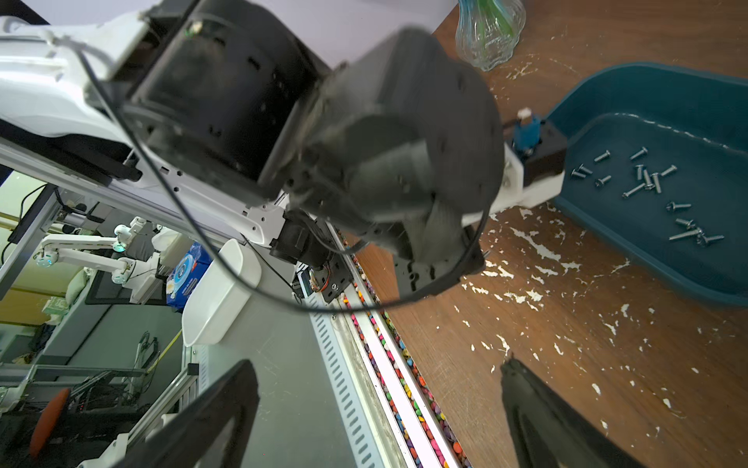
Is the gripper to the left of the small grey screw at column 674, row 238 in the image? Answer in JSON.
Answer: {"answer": true}
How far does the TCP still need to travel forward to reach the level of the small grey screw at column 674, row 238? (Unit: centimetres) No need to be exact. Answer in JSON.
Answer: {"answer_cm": 17}
